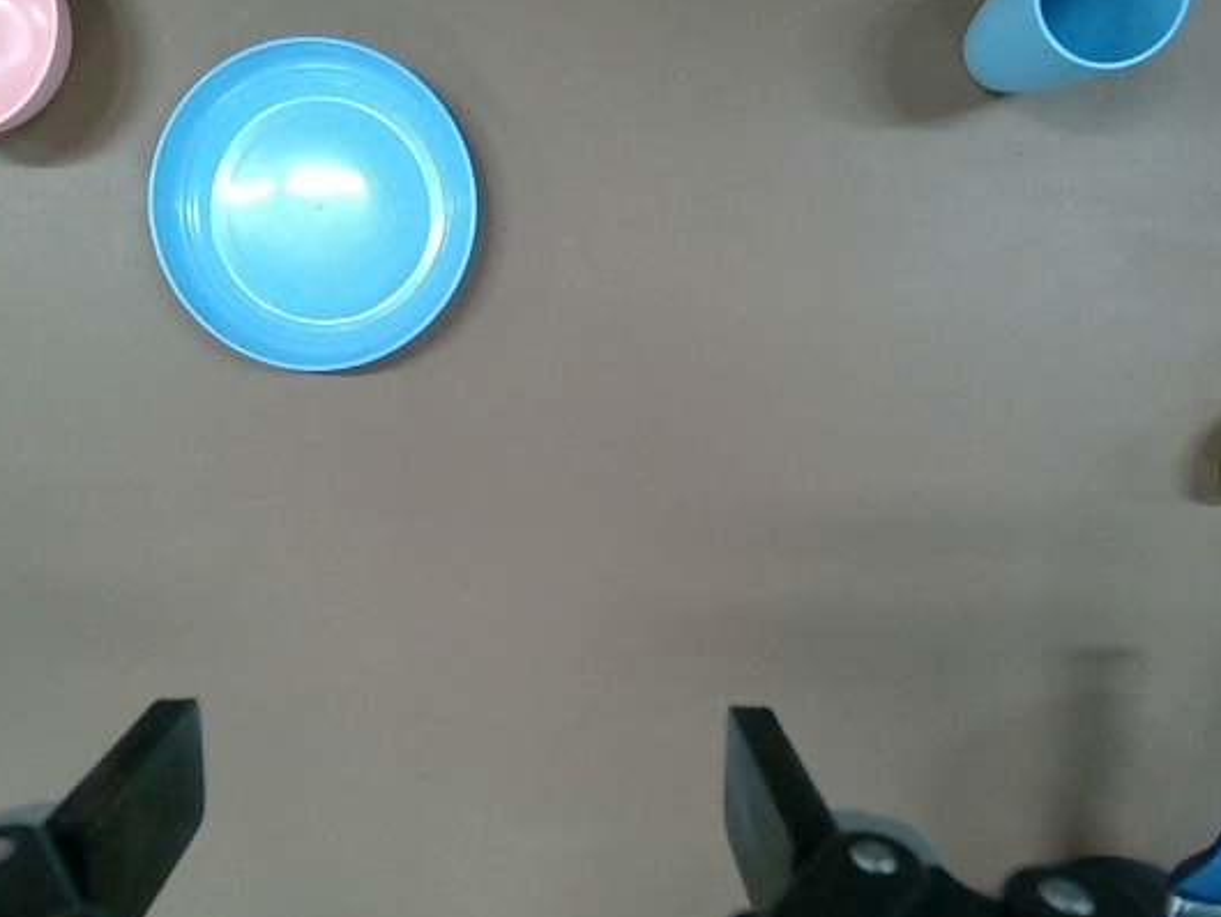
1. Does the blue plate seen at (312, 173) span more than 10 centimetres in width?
yes
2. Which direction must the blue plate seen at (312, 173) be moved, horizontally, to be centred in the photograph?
right
